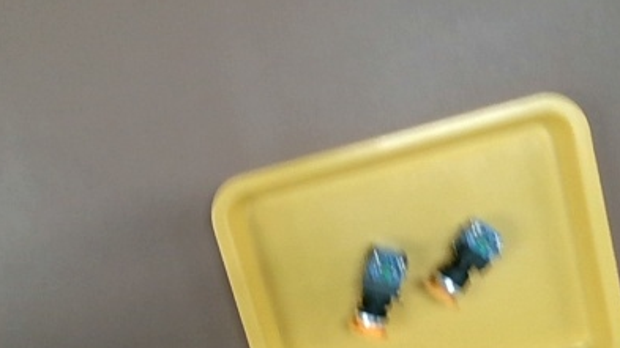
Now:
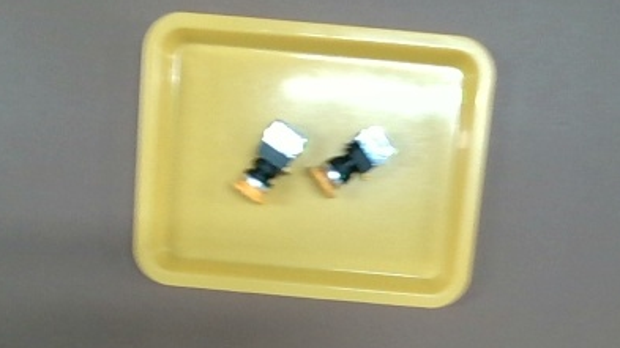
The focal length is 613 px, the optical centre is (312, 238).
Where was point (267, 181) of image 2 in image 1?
[381, 311]
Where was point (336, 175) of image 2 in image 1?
[451, 281]
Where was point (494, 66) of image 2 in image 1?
[580, 110]
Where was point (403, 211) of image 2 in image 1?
[533, 291]
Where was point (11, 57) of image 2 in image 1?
[86, 275]
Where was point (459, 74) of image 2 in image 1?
[545, 131]
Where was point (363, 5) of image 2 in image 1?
[418, 97]
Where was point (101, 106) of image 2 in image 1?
[189, 292]
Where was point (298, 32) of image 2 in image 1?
[363, 154]
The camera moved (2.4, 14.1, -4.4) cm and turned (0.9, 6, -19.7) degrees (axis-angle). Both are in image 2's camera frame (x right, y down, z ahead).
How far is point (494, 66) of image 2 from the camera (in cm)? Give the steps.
Same point in image 1: (580, 110)
Lens distortion: small
Corrected for the turn = (580, 110) rotated by (-0.9, -6, 19.7) degrees = (532, 208)
Parallax in y = 208 − 66 = 142 px
Pixels from centre = 208 − 238 = -30 px
Depth = (focal length × move down − pixels from centre × move ahead) ÷ parallax = (613 × 14.1 − (-30) × (-4.4)) ÷ 142 = (8643.3 − 132) ÷ 142 = 8511.3 ÷ 142 = 59.9 cm
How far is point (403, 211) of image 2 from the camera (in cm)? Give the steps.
Same point in image 1: (533, 291)
Lens distortion: small
Corrected for the turn = (533, 291) rotated by (-0.9, -6, 19.7) degrees = (433, 358)
Parallax in y = 358 − 211 = 147 px
Pixels from centre = 358 − 238 = 120 px
Depth = (focal length × move down − pixels from centre × move ahead) ÷ parallax = (613 × 14.1 − 120 × (-4.4)) ÷ 147 = (8643.3 − (-528)) ÷ 147 = 9171.3 ÷ 147 = 62.4 cm
